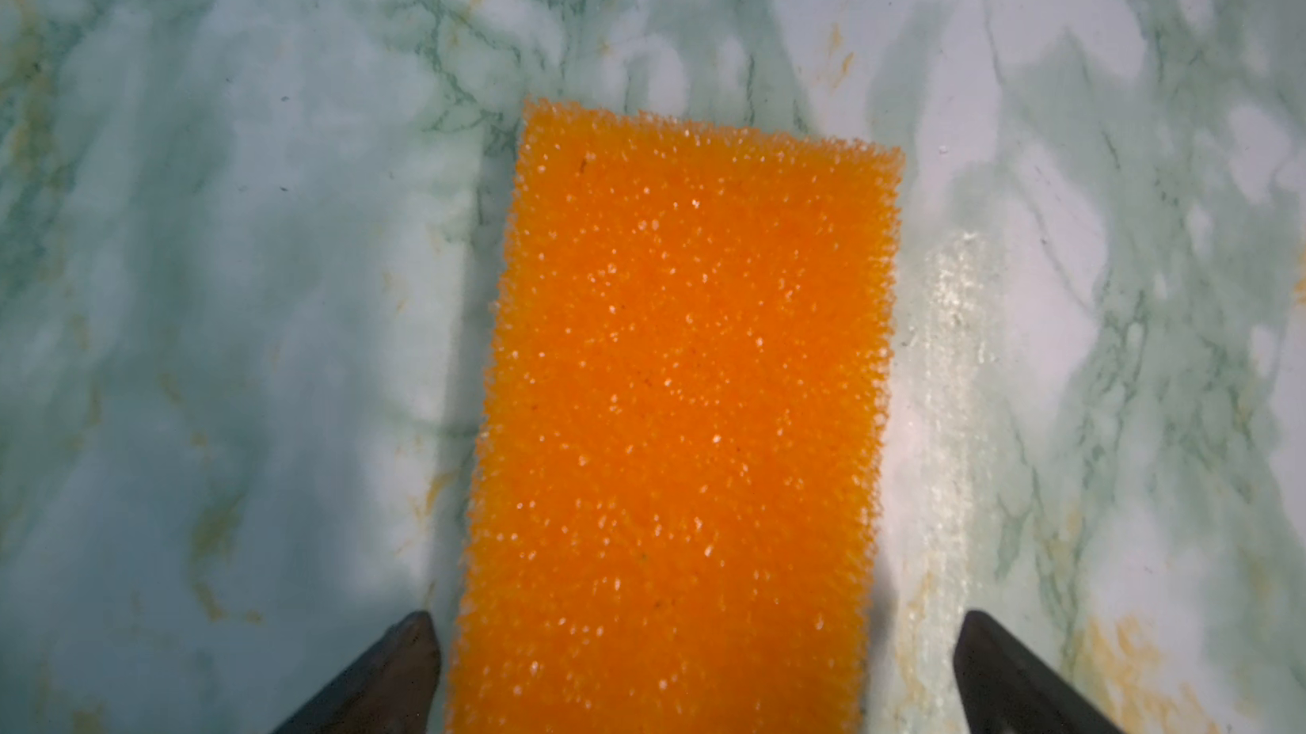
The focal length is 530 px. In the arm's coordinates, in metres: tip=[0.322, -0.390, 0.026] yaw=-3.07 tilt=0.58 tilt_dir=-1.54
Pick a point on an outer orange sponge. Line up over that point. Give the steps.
Outer orange sponge: at (663, 640)
Spot straight below the gripper: (689, 640)
Gap right in the image ~ -0.005 m
Gap up in the image ~ 0.002 m
Image right, in the arm's axes = (cos(yaw), sin(yaw)) = (cos(-3.07), sin(-3.07)) = (-0.997, -0.072)
Image up, in the arm's axes = (-sin(yaw), cos(yaw)) = (0.072, -0.997)
Move = gap right * image right + gap up * image up = -0.005 * (-0.997, -0.072) + 0.002 * (0.072, -0.997) = (0.005, -0.002) m
New position = tip + move = (0.322, -0.390) + (0.005, -0.002) = (0.327, -0.392) m
Length of the move = sqrt(0.005**2 + (-0.002)**2) = 0.005 m
Lined up before moving (within 0.02 m)? 0.005 < 0.02, so yes
